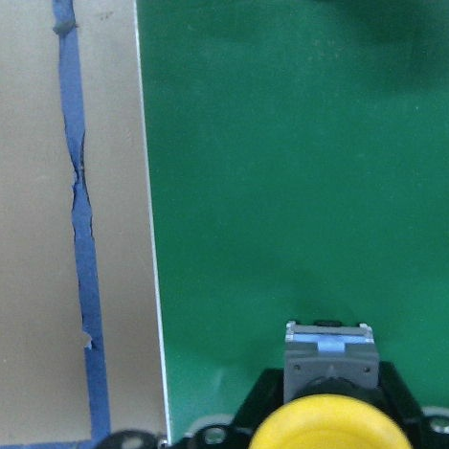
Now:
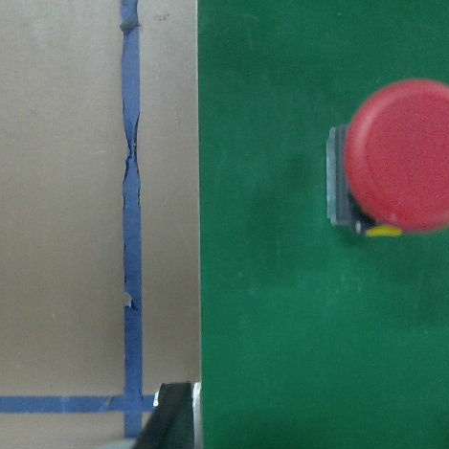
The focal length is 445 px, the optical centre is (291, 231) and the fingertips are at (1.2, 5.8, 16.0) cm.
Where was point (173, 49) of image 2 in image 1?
[119, 53]
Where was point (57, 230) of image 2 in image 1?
[0, 268]
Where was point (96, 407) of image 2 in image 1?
out of view
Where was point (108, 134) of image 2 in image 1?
[50, 157]
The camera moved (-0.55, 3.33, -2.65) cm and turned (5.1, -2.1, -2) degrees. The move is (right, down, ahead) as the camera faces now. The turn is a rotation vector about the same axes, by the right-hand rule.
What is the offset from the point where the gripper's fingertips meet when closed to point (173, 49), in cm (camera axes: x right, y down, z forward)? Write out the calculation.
In image 1: (119, 53)
Lens distortion: small
With the camera's turn undone = (119, 53) rotated by (-5.1, 2.1, 2) degrees = (148, 94)
Disparity in y = 94 - 49 = 45 px
Pixels from centre = 94 - 231 = -137 px
Depth = (focal length * move down - pixels from centre * move ahead) / disparity = (445 * 3.33 - (-137) * (-2.65)) / 45 = (1481.85 - 363.05) / 45 = 1118.8 / 45 = 24.9 cm
Right of the camera = (x - centre x) * depth / focal length = (173 - 291) * 24.9 / 445 = -6.6 cm
Down from the camera = (y - centre y) * depth / focal length = (49 - 231) * 24.9 / 445 = -10.2 cm
Offset = (right, down, depth) - fingertips = (-6.6, -10.2, 24.9) - (1.2, 5.8, 16.0) = (-7.8, -16.0, 8.9) cm
Between the fingers? no
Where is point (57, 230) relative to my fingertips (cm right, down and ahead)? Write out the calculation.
In image 1: (0, 268)
Lens distortion: small
With the camera's turn undone = (0, 268) rotated by (-5.1, 2.1, 2) degrees = (18, 297)
Disparity in y = 297 - 230 = 67 px
Pixels from centre = 297 - 231 = 66 px
Depth = (focal length * move down - pixels from centre * move ahead) / disparity = (445 * 3.33 - 66 * (-2.65)) / 67 = (1481.85 - (-174.9)) / 67 = 1656.75 / 67 = 24.7 cm
Right of the camera = (x - centre x) * depth / focal length = (57 - 291) * 24.7 / 445 = -13.0 cm
Down from the camera = (y - centre y) * depth / focal length = (230 - 231) * 24.7 / 445 = -0.1 cm
Offset = (right, down, depth) - fingertips = (-13.0, -0.1, 24.7) - (1.2, 5.8, 16.0) = (-14.2, -5.9, 8.7) cm
Between the fingers? no
